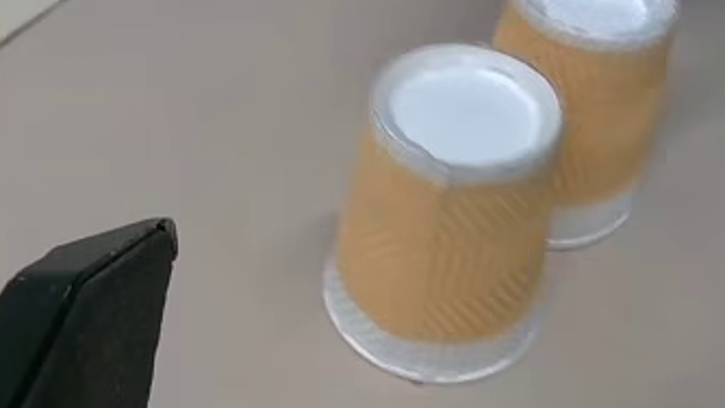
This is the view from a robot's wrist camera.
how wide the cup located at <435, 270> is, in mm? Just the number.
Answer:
57
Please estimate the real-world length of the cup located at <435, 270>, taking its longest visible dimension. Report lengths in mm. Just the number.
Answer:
101
